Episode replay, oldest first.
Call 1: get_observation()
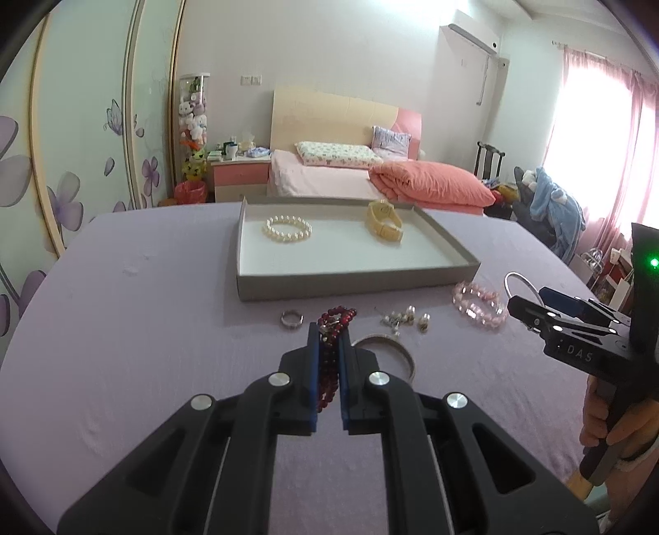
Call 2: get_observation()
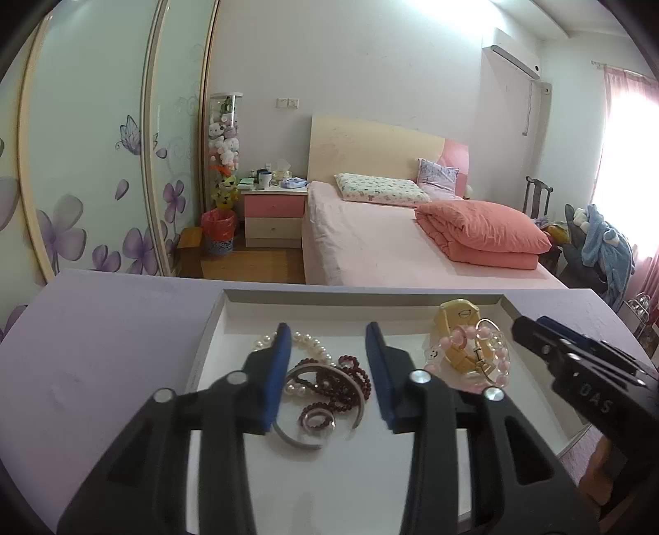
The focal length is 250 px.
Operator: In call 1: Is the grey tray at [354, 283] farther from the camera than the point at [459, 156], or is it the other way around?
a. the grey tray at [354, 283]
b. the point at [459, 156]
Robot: b. the point at [459, 156]
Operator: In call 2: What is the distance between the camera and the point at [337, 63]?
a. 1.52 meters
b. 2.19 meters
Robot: a. 1.52 meters
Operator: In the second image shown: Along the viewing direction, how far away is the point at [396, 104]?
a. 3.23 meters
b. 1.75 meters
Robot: b. 1.75 meters
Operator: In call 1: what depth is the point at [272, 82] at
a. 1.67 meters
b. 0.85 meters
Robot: a. 1.67 meters
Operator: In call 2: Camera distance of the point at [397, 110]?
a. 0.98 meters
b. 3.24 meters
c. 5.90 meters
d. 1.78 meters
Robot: d. 1.78 meters
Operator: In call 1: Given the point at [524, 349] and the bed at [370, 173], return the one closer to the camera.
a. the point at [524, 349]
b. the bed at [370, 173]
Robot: a. the point at [524, 349]
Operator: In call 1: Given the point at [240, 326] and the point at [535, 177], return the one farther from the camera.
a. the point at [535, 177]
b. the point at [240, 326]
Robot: a. the point at [535, 177]
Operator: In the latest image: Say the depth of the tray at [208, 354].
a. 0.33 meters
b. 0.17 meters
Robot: b. 0.17 meters
